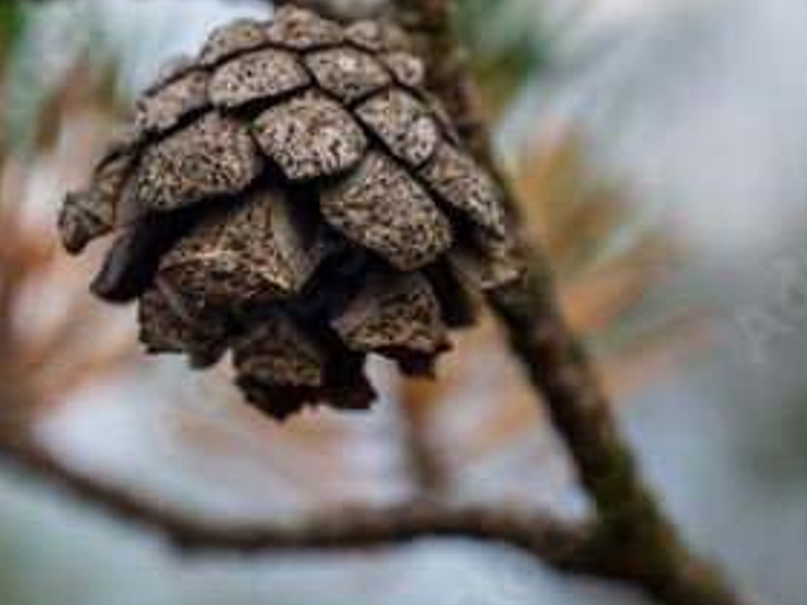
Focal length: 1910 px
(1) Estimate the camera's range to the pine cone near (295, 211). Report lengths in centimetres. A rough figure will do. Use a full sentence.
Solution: Measured from the camera, the pine cone near (295, 211) is 18 cm away.
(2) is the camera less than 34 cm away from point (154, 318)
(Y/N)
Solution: Y
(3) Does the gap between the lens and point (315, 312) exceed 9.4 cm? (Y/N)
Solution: Y
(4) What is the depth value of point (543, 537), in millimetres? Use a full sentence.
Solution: From the viewpoint of this photo, point (543, 537) is 241 mm away.
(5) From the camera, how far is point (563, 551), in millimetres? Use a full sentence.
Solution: Point (563, 551) appears at a camera distance of 238 mm.
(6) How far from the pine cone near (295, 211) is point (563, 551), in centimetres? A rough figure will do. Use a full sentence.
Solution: A straight line from point (563, 551) to the pine cone near (295, 211) would be 8 cm long.
